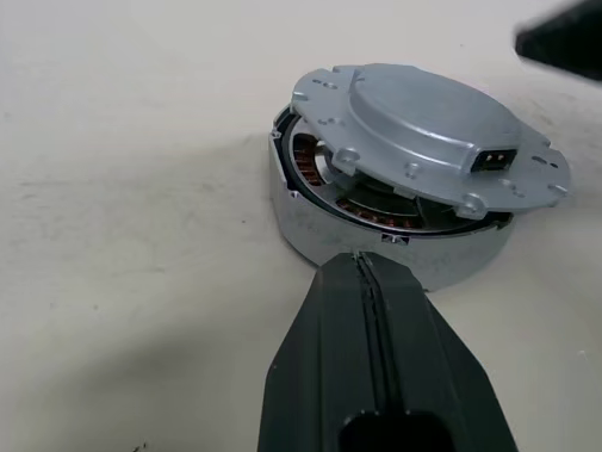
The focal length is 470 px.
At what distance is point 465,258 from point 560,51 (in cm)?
6.6

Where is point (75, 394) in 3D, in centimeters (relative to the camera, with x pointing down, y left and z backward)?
(4.4, 5.9, -12.4)

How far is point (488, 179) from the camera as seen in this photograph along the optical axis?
0.429ft

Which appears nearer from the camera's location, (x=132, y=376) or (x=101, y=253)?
(x=132, y=376)

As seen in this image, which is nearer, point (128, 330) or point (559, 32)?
point (559, 32)

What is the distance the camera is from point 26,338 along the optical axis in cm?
13.5

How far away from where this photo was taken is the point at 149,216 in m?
0.173

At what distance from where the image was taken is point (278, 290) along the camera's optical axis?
0.152 m

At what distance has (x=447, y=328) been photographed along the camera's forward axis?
69mm

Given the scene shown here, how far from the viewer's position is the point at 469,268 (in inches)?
5.90

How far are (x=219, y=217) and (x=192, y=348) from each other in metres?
0.055

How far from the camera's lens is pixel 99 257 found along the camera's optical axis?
158 mm

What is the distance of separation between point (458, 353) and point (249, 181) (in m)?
0.137

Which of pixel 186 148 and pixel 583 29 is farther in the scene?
pixel 186 148

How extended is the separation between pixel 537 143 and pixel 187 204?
125 millimetres

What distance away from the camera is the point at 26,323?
139 millimetres

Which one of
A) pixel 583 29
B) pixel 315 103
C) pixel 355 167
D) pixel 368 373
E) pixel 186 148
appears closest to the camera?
pixel 368 373

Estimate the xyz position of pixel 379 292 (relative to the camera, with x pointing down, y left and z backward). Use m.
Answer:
(0.011, -0.012, -0.074)

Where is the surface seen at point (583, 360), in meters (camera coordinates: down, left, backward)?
(0.041, -0.086, -0.139)

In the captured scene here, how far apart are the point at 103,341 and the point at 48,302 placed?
0.079 feet

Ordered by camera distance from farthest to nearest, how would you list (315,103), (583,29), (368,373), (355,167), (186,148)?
(186,148)
(315,103)
(355,167)
(583,29)
(368,373)

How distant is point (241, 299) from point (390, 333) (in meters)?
0.090

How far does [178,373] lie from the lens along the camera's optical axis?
12.9cm
